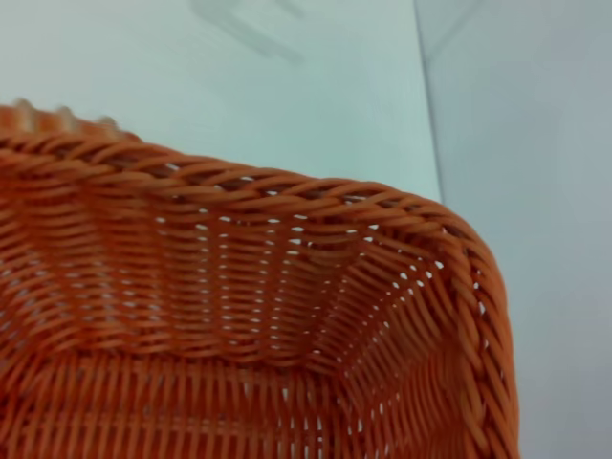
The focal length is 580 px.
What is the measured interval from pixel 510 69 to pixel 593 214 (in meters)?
0.153

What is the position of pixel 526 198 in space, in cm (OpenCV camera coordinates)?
(13.4, -2.0, 36.6)

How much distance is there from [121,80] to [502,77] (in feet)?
0.875

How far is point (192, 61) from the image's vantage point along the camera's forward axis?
0.383 m

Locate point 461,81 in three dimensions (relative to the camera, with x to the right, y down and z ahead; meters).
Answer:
(0.121, -0.122, 0.475)

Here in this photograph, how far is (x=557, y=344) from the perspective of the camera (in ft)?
1.018

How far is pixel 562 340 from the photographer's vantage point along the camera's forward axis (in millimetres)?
309

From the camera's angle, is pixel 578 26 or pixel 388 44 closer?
pixel 578 26

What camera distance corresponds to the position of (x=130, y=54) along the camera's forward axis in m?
0.357

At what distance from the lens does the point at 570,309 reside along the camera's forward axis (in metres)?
0.311

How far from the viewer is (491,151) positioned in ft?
1.351

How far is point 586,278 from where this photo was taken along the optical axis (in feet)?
1.009

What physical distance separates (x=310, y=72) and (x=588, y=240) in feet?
0.771

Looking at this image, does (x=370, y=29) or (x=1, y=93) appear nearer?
(x=1, y=93)

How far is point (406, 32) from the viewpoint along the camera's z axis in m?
0.550

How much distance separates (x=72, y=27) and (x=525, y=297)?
1.010 feet

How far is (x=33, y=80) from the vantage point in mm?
307

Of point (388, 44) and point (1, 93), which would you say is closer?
point (1, 93)

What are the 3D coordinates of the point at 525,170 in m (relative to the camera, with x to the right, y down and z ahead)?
(0.137, -0.039, 0.375)

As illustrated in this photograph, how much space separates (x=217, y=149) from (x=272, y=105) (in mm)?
67

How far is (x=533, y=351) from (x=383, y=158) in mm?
184
